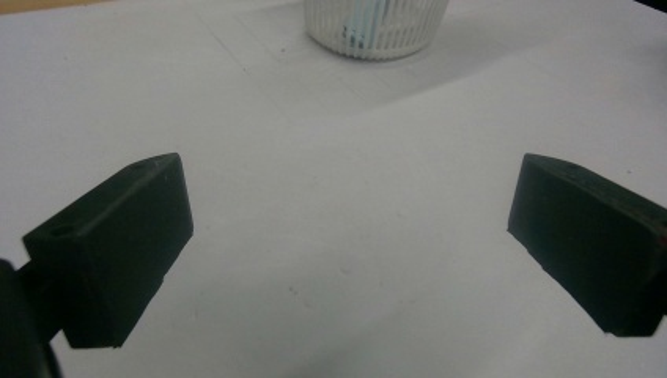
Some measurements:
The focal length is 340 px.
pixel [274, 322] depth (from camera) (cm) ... 14.7
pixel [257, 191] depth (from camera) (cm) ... 19.0
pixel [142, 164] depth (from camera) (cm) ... 8.2
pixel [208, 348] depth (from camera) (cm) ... 13.7
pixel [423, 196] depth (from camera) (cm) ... 20.1
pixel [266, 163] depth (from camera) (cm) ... 20.5
